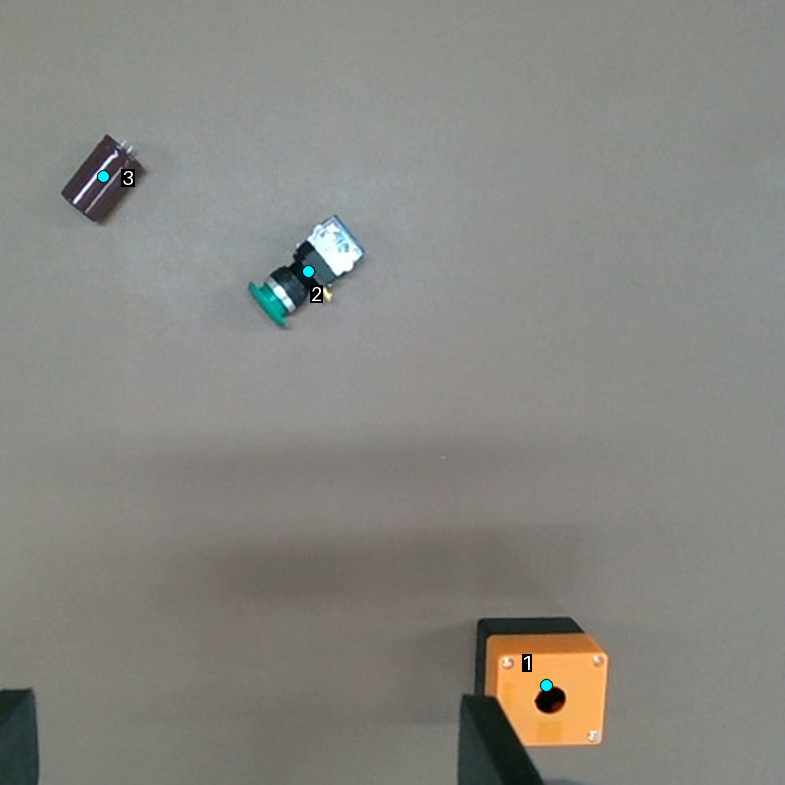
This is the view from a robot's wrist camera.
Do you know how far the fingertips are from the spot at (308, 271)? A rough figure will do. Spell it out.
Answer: Three hundred seventy-three millimetres
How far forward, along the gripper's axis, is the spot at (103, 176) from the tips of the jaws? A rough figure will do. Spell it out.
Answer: Three hundred forty-three millimetres
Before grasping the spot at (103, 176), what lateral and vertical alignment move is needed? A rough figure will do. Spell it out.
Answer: One hundred nineteen millimetres to the left, two hundred three millimetres up
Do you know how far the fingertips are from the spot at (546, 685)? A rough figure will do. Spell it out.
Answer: Four hundred two millimetres
